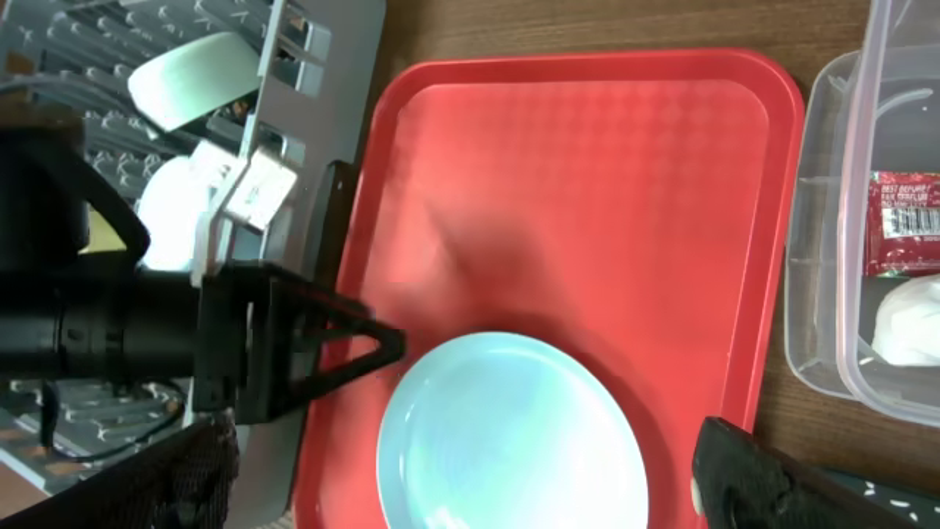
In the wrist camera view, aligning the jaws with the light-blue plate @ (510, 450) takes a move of 2.9 centimetres right and 17.7 centimetres down.
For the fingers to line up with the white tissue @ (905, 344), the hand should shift 20.2 centimetres right.
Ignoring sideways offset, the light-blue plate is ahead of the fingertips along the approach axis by 16.7 centimetres.
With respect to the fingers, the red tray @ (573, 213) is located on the right.
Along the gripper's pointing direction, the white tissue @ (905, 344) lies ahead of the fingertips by 11.2 centimetres.
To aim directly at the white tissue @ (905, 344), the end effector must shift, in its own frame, down.
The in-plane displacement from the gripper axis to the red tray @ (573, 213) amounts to 7.2 centimetres right and 3.3 centimetres down.
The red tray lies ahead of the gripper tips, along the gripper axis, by 23.8 centimetres.
